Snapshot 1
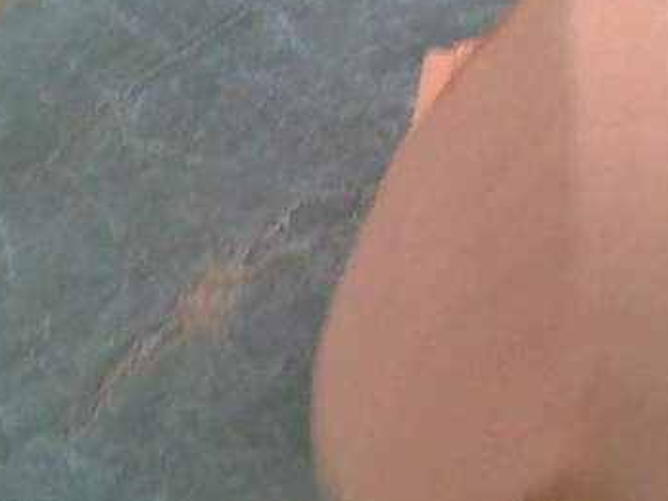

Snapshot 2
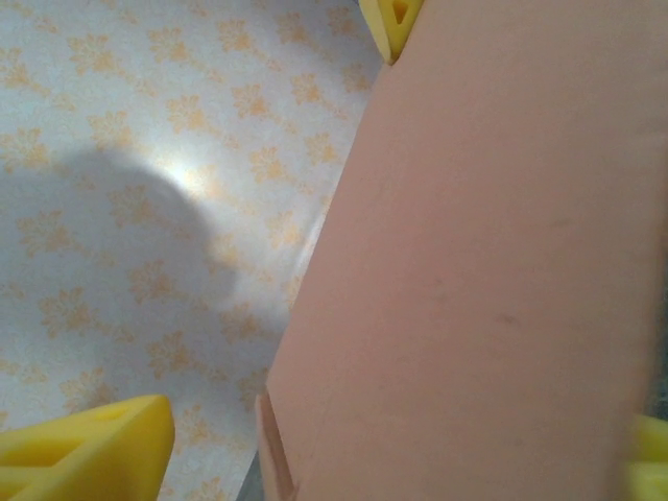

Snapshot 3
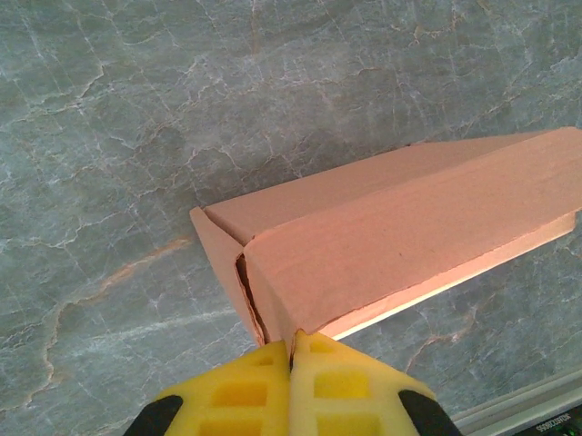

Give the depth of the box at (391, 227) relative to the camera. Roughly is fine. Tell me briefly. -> 4 inches.
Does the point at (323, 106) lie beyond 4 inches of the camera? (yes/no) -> yes
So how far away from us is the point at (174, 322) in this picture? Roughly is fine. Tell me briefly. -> Depth: 8 inches.
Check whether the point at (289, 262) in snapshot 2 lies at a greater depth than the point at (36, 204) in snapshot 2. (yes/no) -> yes
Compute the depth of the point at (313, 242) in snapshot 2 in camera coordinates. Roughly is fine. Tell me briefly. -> I'd say 24 inches.
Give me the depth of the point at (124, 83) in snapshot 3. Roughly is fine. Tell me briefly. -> 7 inches from the camera.
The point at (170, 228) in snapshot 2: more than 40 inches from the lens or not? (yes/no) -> no
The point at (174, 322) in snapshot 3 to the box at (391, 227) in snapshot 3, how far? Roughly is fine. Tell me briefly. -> 6 inches
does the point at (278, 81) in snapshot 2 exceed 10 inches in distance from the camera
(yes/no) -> yes
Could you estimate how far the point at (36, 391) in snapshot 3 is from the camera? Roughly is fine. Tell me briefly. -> It's 7 inches away.
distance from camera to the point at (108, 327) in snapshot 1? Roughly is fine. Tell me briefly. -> 6 inches from the camera.
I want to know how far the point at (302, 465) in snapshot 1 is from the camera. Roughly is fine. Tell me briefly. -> About 6 inches.
